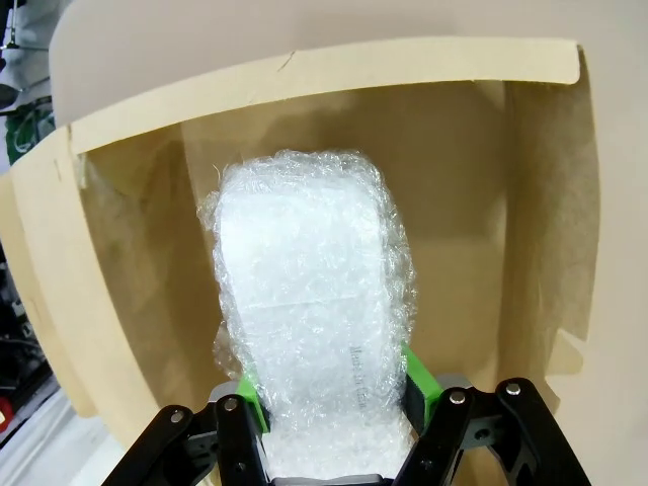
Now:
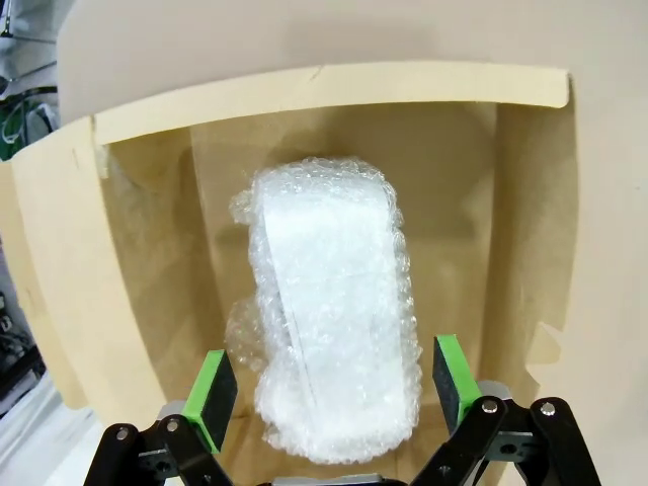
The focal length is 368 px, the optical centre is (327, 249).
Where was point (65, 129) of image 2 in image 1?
[46, 139]
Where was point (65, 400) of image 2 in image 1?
[77, 409]
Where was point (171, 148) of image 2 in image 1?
[158, 150]
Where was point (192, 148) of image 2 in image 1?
[185, 147]
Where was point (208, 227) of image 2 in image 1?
[205, 232]
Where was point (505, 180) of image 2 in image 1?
[519, 171]
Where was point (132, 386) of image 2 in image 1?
[130, 398]
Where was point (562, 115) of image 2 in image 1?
[576, 95]
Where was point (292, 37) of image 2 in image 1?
[280, 28]
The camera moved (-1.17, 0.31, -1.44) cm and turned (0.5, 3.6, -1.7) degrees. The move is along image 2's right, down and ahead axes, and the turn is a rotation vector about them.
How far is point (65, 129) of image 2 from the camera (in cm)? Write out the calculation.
Same point in image 1: (46, 139)
Lens distortion: too large to triangulate
Estimated depth ≈ 13.2 cm
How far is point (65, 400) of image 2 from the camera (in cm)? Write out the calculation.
Same point in image 1: (77, 409)
Lens distortion: too large to triangulate
Estimated depth ≈ 26.6 cm
